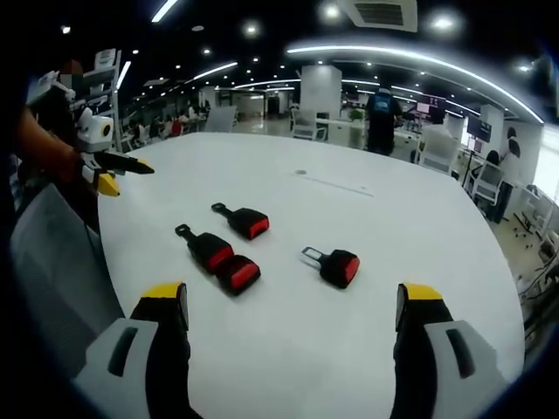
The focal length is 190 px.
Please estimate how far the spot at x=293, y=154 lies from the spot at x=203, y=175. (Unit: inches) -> 16.5
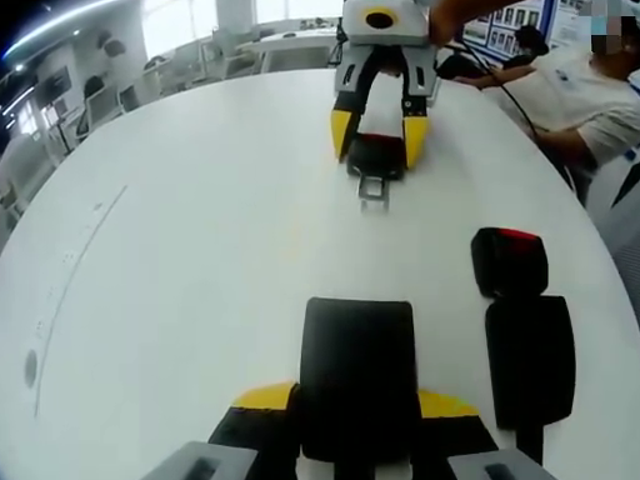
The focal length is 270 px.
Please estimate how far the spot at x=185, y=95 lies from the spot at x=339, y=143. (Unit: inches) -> 21.8
